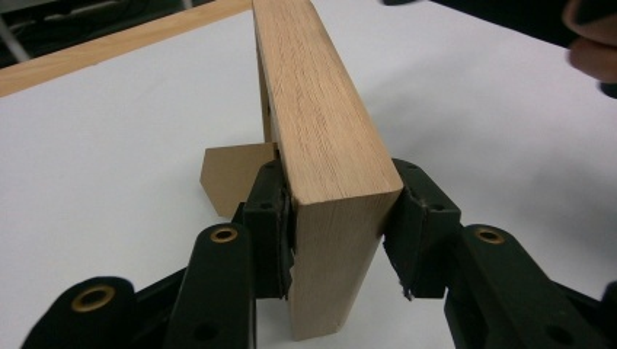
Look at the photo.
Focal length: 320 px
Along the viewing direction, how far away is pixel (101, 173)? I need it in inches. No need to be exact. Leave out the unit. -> 9
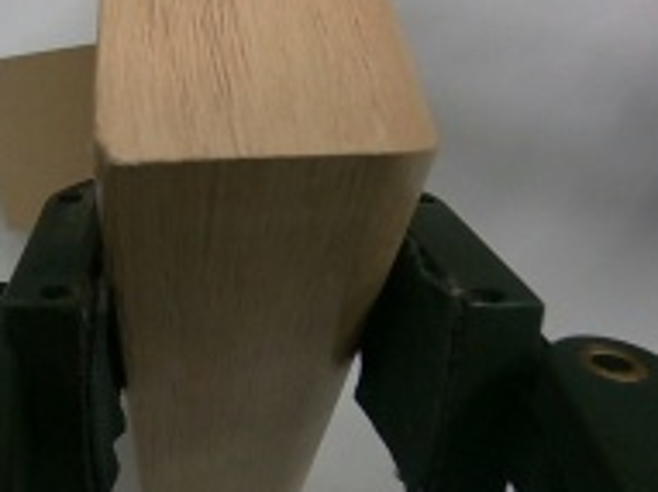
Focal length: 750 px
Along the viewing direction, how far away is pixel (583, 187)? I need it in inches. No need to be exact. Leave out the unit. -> 9
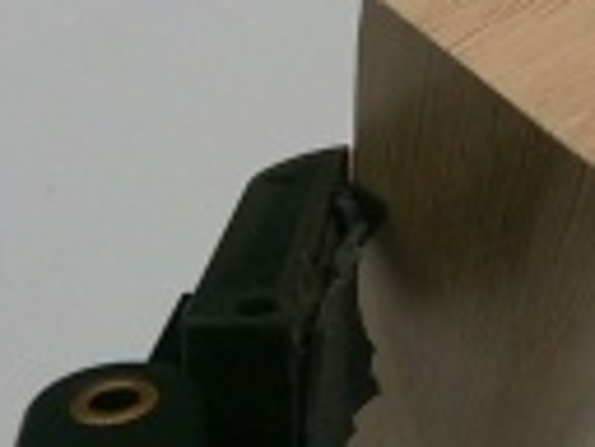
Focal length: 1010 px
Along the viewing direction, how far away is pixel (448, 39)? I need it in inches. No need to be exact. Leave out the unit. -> 3
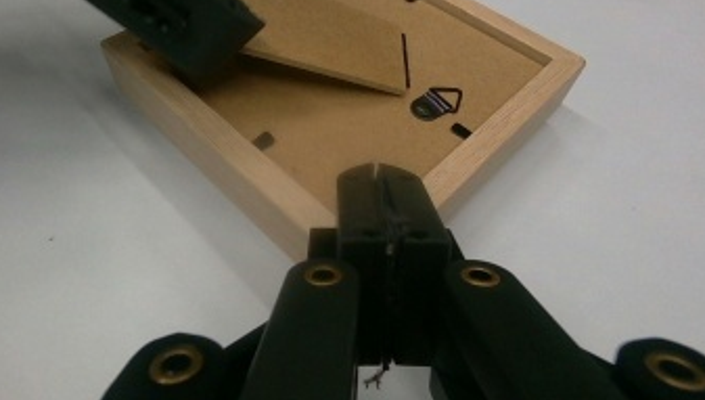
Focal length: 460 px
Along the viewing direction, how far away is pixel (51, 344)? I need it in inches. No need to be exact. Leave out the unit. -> 5
